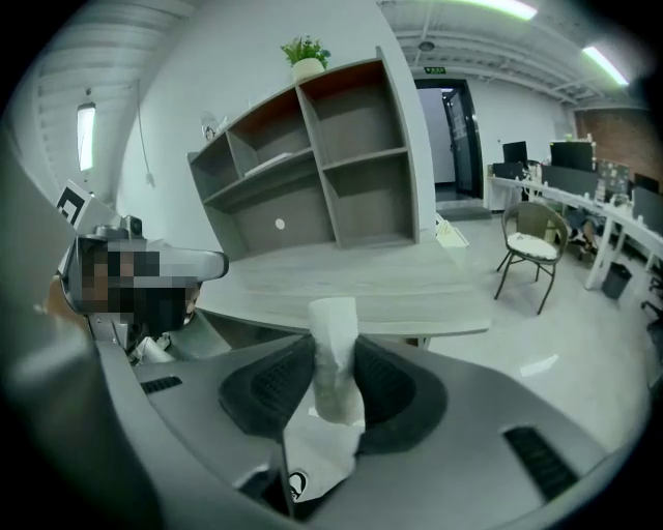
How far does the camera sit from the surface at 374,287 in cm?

32 cm.

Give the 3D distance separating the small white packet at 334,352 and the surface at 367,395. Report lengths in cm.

4 cm.

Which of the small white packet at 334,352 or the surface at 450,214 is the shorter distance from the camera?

The small white packet at 334,352.

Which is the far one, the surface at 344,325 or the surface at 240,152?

The surface at 240,152.

